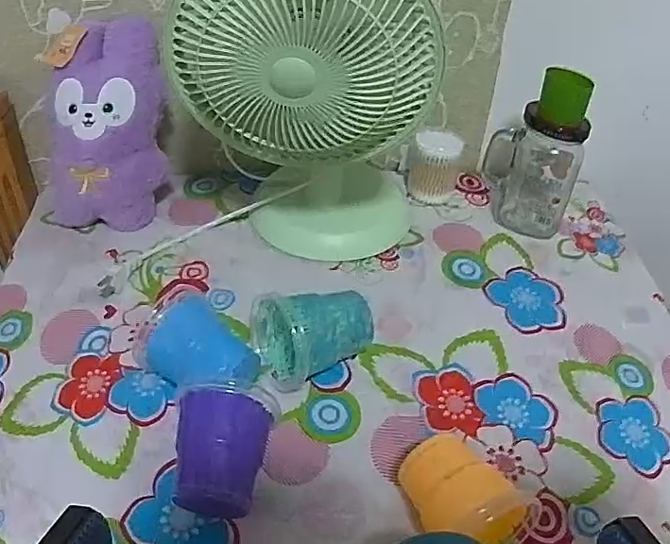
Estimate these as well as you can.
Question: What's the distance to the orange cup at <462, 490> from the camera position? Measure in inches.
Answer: 13.1 inches

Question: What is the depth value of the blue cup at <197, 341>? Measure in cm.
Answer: 42.0 centimeters

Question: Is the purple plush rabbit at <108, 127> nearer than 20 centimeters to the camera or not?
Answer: no

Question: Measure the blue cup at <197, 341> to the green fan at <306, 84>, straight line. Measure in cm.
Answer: 20.6 centimeters

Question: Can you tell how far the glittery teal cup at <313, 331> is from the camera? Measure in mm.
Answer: 431 millimeters

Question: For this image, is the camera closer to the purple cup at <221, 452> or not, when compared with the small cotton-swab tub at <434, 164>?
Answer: yes

